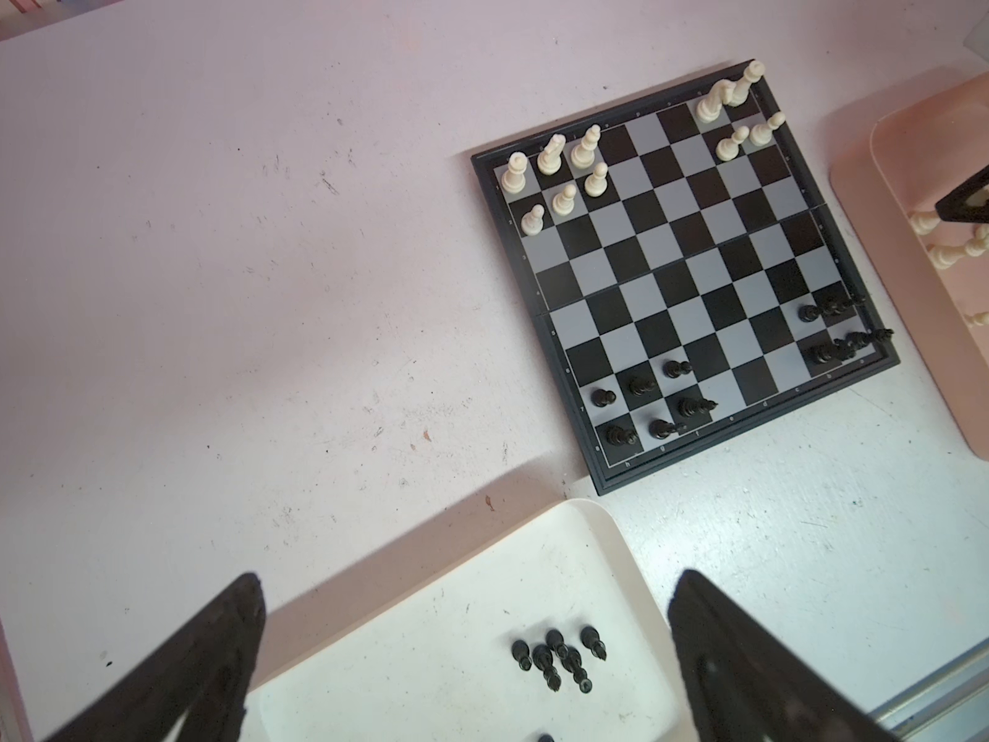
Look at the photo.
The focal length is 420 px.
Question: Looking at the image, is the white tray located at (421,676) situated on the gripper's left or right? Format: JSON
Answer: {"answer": "left"}

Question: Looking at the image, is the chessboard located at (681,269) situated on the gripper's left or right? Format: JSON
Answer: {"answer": "right"}

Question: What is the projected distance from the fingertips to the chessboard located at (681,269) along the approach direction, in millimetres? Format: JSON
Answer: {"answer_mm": 243}

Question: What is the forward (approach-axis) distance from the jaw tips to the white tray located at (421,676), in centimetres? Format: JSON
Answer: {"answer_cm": 10.2}

